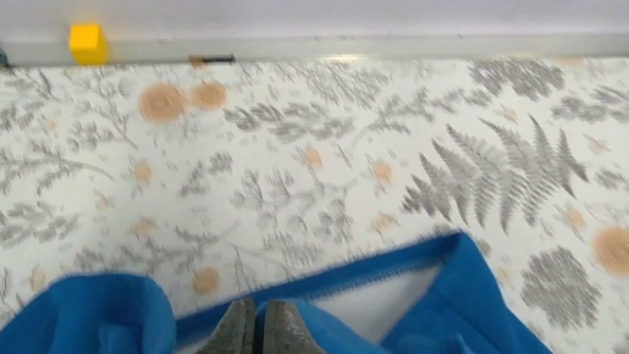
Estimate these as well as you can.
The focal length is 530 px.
Q: In this picture, how far from the camera is the yellow cube?
Options: 15.3 cm | 8.8 cm | 26.5 cm | 46.0 cm
A: 46.0 cm
Q: Grasp planning: width of the yellow cube?
Options: 6.2 cm | 3.3 cm | 1.8 cm | 0.9 cm
A: 3.3 cm
